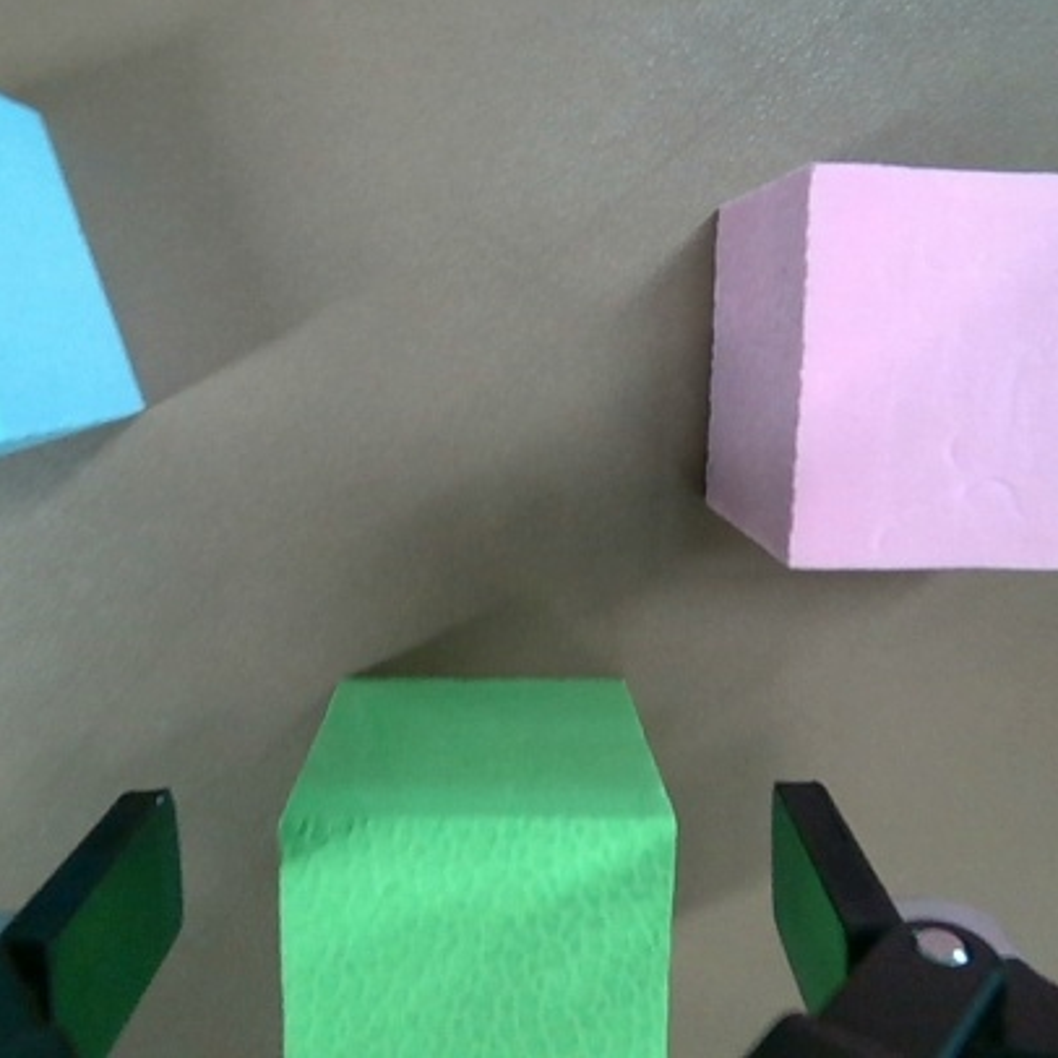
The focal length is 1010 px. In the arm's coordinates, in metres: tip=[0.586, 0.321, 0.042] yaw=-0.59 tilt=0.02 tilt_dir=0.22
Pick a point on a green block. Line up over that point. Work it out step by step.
Green block: pixel (475, 824)
Spot straight below the gripper: (476, 803)
Offset right in the image ≈ 0.000 m
Offset up in the image ≈ 0.005 m, ignoring height (the point only appears below the landing spot because of the viewpoint)
Image right, in the arm's axes = (cos(yaw), sin(yaw)) = (cos(-0.59), sin(-0.59)) = (0.831, -0.556)
Image up, in the arm's axes = (-sin(yaw), cos(yaw)) = (0.556, 0.831)
Move = offset right * image right + offset up * image up = 0.000 * (0.831, -0.556) + 0.005 * (0.556, 0.831) = (0.003, 0.004) m
New position = tip + move = (0.586, 0.321) + (0.003, 0.004) = (0.589, 0.325) m
Length of the move = sqrt(0.003^2 + 0.004^2) = 0.005 m
Lined up before moving (within 0.02 m)? 0.005 < 0.02, so yes
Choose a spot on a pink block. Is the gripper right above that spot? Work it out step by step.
Pink block: pixel (957, 355)
Spot straight below the gripper: (476, 803)
Offset right in the image ≈ 0.071 m
Offset up in the image ≈ 0.072 m
Image right, in the arm's axes = (cos(yaw), sin(yaw)) = (cos(-0.59), sin(-0.59)) = (0.831, -0.556)
Image up, in the arm's axes = (-sin(yaw), cos(yaw)) = (0.556, 0.831)
Move = offset right * image right + offset up * image up = 0.071 * (0.831, -0.556) + 0.072 * (0.556, 0.831) = (0.099, 0.020) m
New position = tip + move = (0.586, 0.321) + (0.099, 0.020) = (0.685, 0.341) m
Length of the move = sqrt(0.099^2 + 0.020^2) = 0.101 m
Lined up (within 0.02 m)? 0.101 >= 0.02, so no
